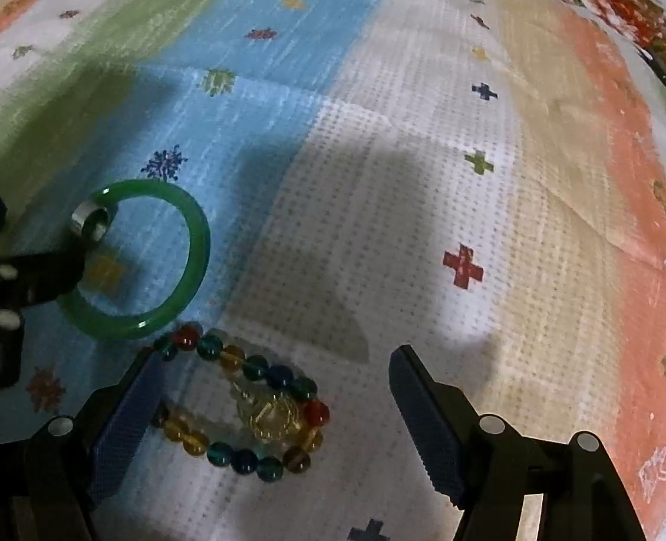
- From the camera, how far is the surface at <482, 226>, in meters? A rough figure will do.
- Roughly 0.16 m
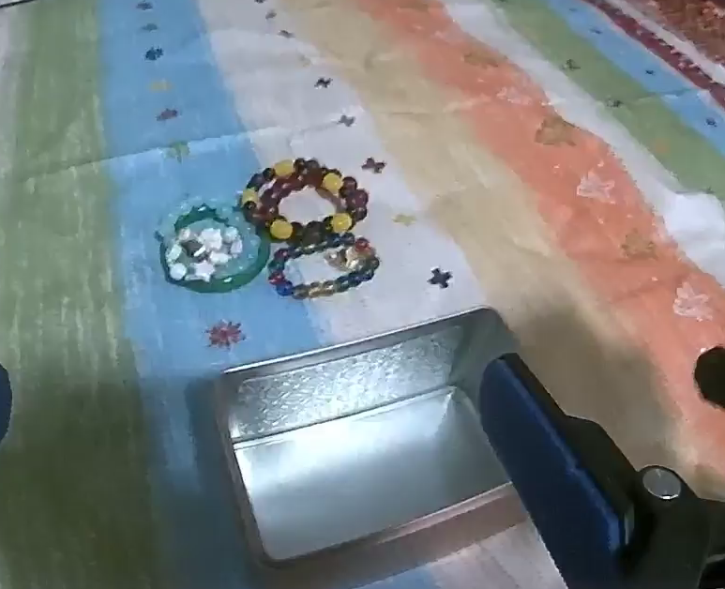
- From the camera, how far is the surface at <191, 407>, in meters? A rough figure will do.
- Roughly 0.29 m
